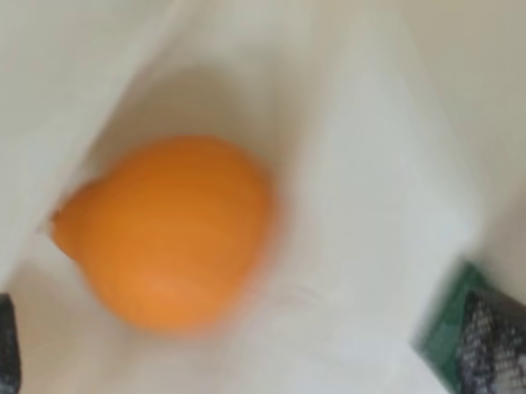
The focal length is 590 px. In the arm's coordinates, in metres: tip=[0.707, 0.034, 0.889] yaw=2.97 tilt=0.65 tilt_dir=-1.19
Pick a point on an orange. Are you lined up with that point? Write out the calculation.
Orange: pixel (192, 232)
Where the gripper would land if lowered straight down: (332, 298)
Offset right in the image ≈ -0.037 m
Offset up in the image ≈ 0.024 m
Image right, in the arm's axes = (cos(yaw), sin(yaw)) = (cos(2.97), sin(2.97)) = (-0.985, 0.171)
Image up, in the arm's axes = (-sin(yaw), cos(yaw)) = (-0.171, -0.985)
Move = offset right * image right + offset up * image up = -0.037 * (-0.985, 0.171) + 0.024 * (-0.171, -0.985) = (0.032, -0.030) m
Target = tip + move = (0.707, 0.034) + (0.032, -0.030) = (0.739, 0.004) m
Distance to move = sqrt(0.032^2 + (-0.030)^2) = 0.044 m
Lined up (within 0.02 m)? 0.044 >= 0.02, so no
